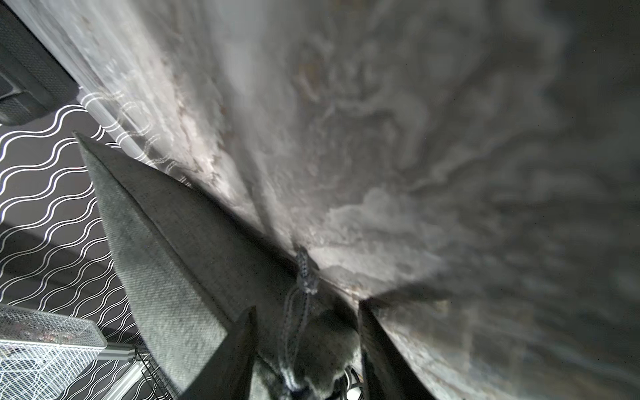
Which direction, as seen by the camera, would carry the dark grey woven cloth pouch at (194,271) toward the drawstring at (305,288) rather than away from it: right or left? Answer: Right.
Turning the picture a quarter turn clockwise, is the dark grey woven cloth pouch at (194,271) then above or below the drawstring at (305,288)? Answer: Above.
